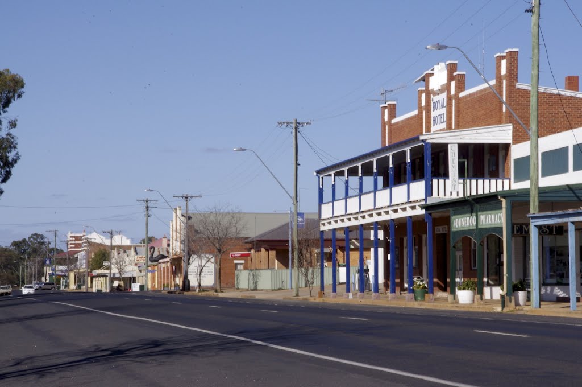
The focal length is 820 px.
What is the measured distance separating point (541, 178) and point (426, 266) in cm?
1016

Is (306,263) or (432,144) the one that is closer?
(432,144)

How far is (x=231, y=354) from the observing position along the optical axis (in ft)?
44.3

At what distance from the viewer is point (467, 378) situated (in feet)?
32.4

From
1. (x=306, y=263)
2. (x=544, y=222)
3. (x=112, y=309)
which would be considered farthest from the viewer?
(x=306, y=263)

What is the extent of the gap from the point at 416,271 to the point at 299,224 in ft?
57.4

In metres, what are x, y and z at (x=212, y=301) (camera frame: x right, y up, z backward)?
(-3.80, -5.26, -39.75)

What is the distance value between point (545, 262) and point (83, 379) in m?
25.0

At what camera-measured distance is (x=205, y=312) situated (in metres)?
27.7

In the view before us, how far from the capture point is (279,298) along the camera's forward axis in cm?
5050

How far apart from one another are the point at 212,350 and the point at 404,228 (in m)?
30.5

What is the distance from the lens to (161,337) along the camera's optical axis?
17.4 metres

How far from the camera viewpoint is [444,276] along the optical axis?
133 ft

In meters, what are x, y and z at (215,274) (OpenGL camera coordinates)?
(-7.23, -7.72, -78.50)

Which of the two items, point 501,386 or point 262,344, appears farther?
point 262,344

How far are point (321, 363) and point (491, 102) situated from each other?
88.5 feet

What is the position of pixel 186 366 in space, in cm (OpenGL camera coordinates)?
(-155, -255, -1210)

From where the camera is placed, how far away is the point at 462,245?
37656 mm

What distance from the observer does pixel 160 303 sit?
122 ft

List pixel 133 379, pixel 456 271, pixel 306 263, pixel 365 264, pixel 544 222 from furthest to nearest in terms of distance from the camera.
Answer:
pixel 365 264 > pixel 306 263 > pixel 456 271 > pixel 544 222 > pixel 133 379

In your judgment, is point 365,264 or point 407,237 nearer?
point 407,237

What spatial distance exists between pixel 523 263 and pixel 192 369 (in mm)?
24386

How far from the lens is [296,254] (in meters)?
48.2
